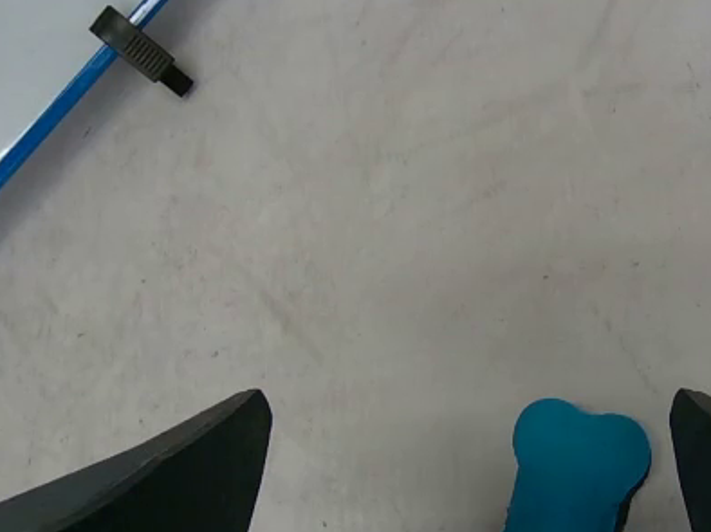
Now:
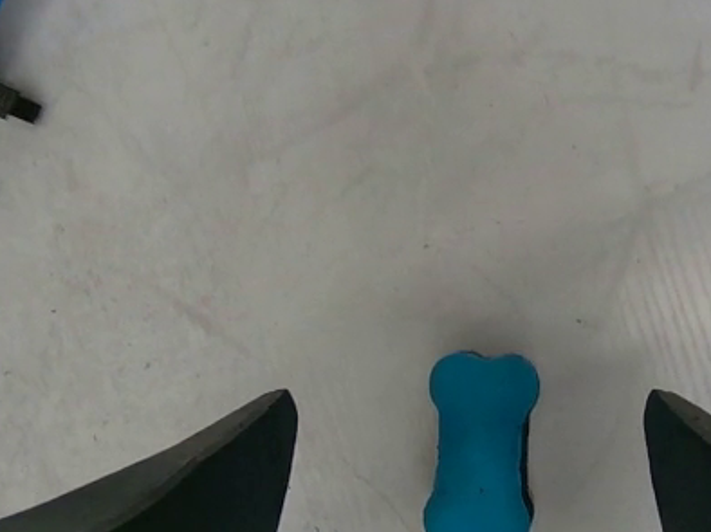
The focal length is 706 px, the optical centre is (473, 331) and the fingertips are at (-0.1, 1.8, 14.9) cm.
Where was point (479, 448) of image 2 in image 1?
[557, 521]
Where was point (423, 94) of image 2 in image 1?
[576, 115]
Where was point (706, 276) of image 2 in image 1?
out of view
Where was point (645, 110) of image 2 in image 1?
out of view
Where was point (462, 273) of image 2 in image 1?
[581, 314]
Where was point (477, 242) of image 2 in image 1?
[605, 282]
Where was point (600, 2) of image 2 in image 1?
out of view
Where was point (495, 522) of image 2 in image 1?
out of view
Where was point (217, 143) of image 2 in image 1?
[348, 139]
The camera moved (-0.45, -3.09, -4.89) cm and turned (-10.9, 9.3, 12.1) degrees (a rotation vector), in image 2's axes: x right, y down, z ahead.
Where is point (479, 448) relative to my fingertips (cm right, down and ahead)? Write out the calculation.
Match in image 1: (557, 521)
Lens distortion: small
With the camera's turn undone = (557, 521) rotated by (10.9, -9.3, -12.1) degrees = (464, 373)
Disparity in y = 373 - 448 = -75 px
Pixels from centre = 373 - 331 = 42 px
Depth = (focal length * move down - pixels from centre * move ahead) / disparity = (706 * (-3.09) - 42 * (-4.89)) / (-75) = (-2181.54 - (-205.38)) / (-75) = -1976.16 / (-75) = 26.3 cm
Right of the camera = (x - centre x) * depth / focal length = (479 - 473) * 26.3 / 706 = 0.2 cm
Down from the camera = (y - centre y) * depth / focal length = (448 - 331) * 26.3 / 706 = 4.4 cm
From the fingertips = (right, down, depth) - fingertips = (0.2, 4.4, 26.3) - (-0.1, 1.8, 14.9) = (0.3, 2.6, 11.4) cm
Between the fingers? no
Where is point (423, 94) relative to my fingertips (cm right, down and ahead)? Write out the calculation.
Match in image 1: (576, 115)
Lens distortion: small
With the camera's turn undone = (576, 115) rotated by (10.9, -9.3, -12.1) degrees = (399, -47)
Disparity in y = -47 - 94 = -141 px
Pixels from centre = -47 - 331 = -378 px
Depth = (focal length * move down - pixels from centre * move ahead) / disparity = (706 * (-3.09) - (-378) * (-4.89)) / (-141) = (-2181.54 - 1848.42) / (-141) = -4029.96 / (-141) = 28.6 cm
Right of the camera = (x - centre x) * depth / focal length = (423 - 473) * 28.6 / 706 = -2.0 cm
Down from the camera = (y - centre y) * depth / focal length = (94 - 331) * 28.6 / 706 = -9.6 cm
From the fingertips = (right, down, depth) - fingertips = (-2.0, -9.6, 28.6) - (-0.1, 1.8, 14.9) = (-1.9, -11.4, 13.7) cm
Between the fingers? no
